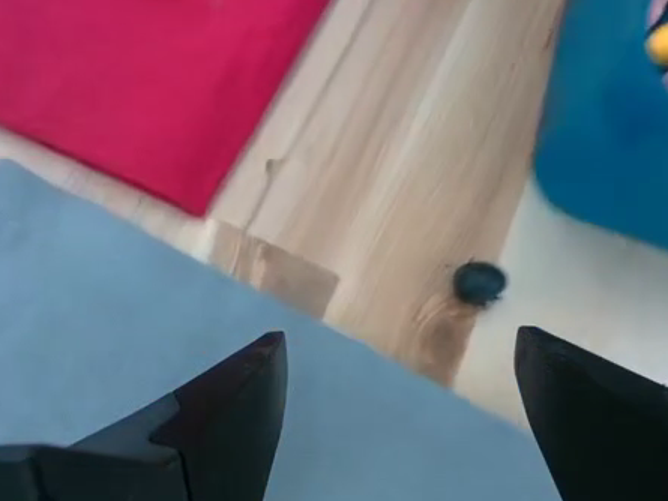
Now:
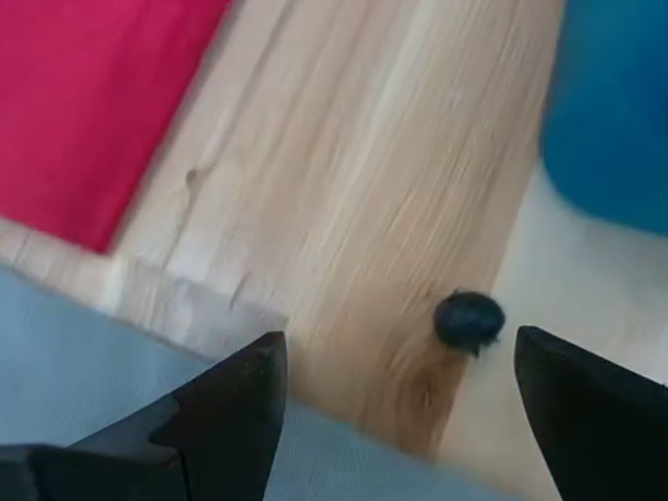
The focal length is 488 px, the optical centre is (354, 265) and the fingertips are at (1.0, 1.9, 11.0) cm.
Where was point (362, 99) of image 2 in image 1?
[400, 120]
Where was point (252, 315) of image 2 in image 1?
[312, 272]
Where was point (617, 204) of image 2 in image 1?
[591, 205]
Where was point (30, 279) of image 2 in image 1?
[144, 231]
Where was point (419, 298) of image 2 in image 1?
[441, 266]
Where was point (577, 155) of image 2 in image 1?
[561, 167]
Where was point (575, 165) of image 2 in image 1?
[560, 175]
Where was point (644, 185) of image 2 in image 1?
[610, 188]
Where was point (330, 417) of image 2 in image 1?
[374, 352]
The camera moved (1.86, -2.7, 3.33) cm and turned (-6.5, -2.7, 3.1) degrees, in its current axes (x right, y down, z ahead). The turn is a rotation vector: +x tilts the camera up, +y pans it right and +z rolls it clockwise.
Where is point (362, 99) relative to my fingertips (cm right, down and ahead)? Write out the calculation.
Same point in image 1: (400, 120)
Lens distortion: small
Corrected for the turn = (400, 120) rotated by (6.5, 2.7, -3.1) degrees = (416, 53)
Parallax in x = 416 − 362 = 54 px
Pixels from centre = 416 − 354 = 62 px
Depth = (focal length × move right − pixels from centre × move ahead) ÷ parallax = (488 × 1.86 − 62 × 3.33) ÷ 54 = (907.68 − 206.46) ÷ 54 = 701.22 ÷ 54 = 13.0 cm
Right of the camera = (x − centre x) × depth ÷ focal length = (362 − 354) × 13.0 ÷ 488 = 0.2 cm
Down from the camera = (y − centre y) × depth ÷ focal length = (99 − 265) × 13.0 ÷ 488 = -4.4 cm
From the fingertips = (right, down, depth) − fingertips = (0.2, -4.4, 13.0) − (1.0, 1.9, 11.0) = (-0.8, -6.3, 2.0) cm
Is that point where the fingertips would close? no
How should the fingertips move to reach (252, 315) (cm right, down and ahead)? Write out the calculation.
Same point in image 1: (312, 272)
Lens distortion: small
Corrected for the turn = (312, 272) rotated by (6.5, 2.7, -3.1) degrees = (334, 218)
Parallax in y = 218 − 315 = -97 px
Pixels from centre = 218 − 265 = -47 px
Depth = (focal length × move down − pixels from centre × move ahead) ÷ parallax = (488 × (-2.7) − (-47) × 3.33) ÷ (-97) = (-1317.6 − (-156.51)) ÷ (-97) = -1161.09 ÷ (-97) = 12.0 cm
Right of the camera = (x − centre x) × depth ÷ focal length = (252 − 354) × 12.0 ÷ 488 = -2.5 cm
Down from the camera = (y − centre y) × depth ÷ focal length = (315 − 265) × 12.0 ÷ 488 = 1.2 cm
From the fingertips = (right, down, depth) − fingertips = (-2.5, 1.2, 12.0) − (1.0, 1.9, 11.0) = (-3.5, -0.7, 1.0) cm
Is that point where the fingertips would close? maybe
